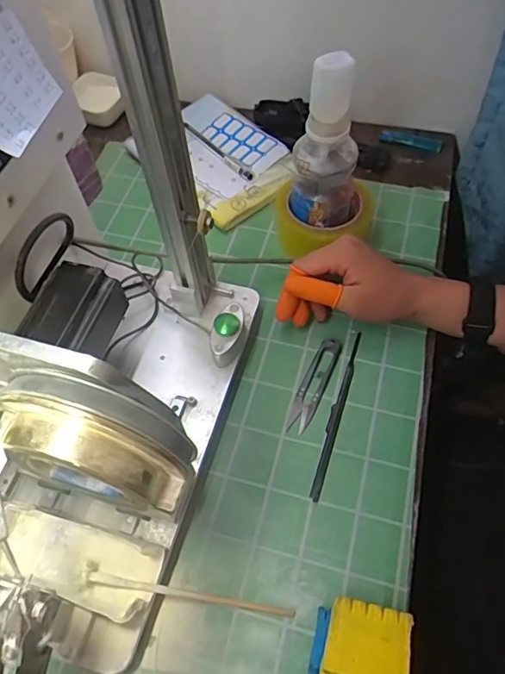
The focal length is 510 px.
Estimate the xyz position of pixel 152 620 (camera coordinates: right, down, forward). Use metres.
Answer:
(-0.074, 0.209, 0.374)

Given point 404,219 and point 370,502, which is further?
point 404,219

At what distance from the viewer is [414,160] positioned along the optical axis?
0.614 meters

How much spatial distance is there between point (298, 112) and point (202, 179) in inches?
6.09

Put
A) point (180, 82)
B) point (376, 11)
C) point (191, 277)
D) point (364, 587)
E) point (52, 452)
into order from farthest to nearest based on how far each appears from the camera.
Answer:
point (180, 82)
point (376, 11)
point (191, 277)
point (364, 587)
point (52, 452)

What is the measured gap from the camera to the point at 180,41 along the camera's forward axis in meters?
0.691

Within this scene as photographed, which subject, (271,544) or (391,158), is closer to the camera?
(271,544)

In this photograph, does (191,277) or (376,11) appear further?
(376,11)

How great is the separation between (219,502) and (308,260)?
229 mm

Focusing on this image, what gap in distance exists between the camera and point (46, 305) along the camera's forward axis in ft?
1.284

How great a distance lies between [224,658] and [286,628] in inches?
1.96

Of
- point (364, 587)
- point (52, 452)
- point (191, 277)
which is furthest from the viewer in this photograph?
point (191, 277)

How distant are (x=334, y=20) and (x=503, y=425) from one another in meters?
0.495

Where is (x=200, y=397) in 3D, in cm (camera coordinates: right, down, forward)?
(-4.7, 5.5, 46.0)

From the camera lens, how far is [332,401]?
46.8cm

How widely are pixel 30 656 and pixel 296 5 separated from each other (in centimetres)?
65.6

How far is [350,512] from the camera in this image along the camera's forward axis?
16.52 inches

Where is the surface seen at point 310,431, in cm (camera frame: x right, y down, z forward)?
(5.2, 8.5, 45.6)

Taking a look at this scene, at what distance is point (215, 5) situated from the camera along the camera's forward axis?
0.619 metres

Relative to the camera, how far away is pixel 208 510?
427 millimetres

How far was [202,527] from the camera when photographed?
0.420 metres

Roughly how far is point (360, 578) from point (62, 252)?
0.373 metres

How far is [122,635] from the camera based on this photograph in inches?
14.25
